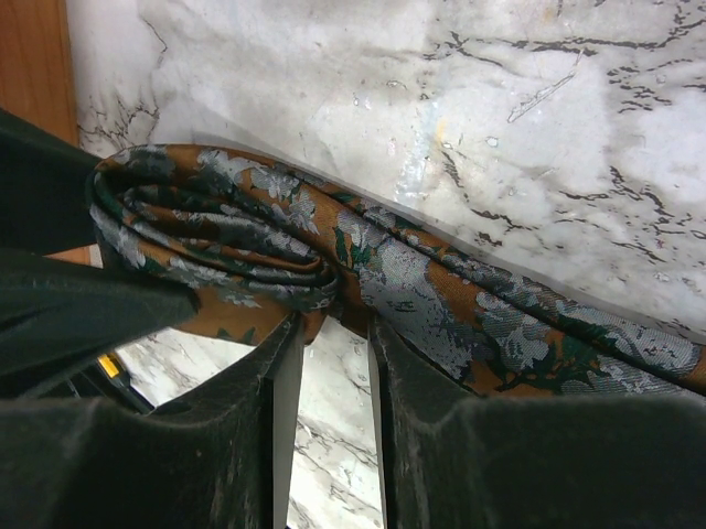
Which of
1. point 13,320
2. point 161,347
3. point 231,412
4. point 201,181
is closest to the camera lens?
point 231,412

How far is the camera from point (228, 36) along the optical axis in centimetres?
14.1

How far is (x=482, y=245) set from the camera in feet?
0.388

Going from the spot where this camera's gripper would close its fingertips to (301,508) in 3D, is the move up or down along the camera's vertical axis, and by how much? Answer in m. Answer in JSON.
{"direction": "down", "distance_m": 0.117}

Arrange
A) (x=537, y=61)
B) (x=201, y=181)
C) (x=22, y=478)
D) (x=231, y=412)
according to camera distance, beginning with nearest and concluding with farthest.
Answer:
(x=22, y=478), (x=231, y=412), (x=537, y=61), (x=201, y=181)

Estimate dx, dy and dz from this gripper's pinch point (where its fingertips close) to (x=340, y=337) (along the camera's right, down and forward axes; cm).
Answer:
(0.0, 0.8, 1.8)

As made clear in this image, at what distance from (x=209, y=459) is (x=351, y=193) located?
0.096m

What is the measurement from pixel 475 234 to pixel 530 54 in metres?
0.045

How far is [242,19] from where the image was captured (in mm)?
135

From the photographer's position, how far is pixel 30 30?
7.20 inches

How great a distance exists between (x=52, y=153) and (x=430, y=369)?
13.9 cm

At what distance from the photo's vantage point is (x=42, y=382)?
0.128 metres

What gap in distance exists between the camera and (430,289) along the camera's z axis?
12.1 cm

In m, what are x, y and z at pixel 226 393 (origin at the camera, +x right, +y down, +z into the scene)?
(-0.025, 0.024, 0.082)

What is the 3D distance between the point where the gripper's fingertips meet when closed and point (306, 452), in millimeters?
101

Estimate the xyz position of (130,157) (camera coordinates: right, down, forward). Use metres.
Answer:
(-0.075, -0.037, 0.142)

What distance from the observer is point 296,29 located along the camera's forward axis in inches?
4.95

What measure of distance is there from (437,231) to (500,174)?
0.025 meters

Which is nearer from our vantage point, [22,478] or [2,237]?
[22,478]

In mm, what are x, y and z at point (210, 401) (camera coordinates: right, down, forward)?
(-26, 24, 77)

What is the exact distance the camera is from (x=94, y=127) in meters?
0.212

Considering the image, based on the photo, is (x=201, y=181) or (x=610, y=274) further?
(x=201, y=181)

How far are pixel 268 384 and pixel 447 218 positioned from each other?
0.066 meters

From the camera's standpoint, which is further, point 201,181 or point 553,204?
point 201,181

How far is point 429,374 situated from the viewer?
9.2 centimetres

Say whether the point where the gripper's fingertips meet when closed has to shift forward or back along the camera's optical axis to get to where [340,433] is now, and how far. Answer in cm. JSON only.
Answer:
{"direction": "forward", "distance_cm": 4.3}

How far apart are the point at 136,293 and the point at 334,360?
79mm
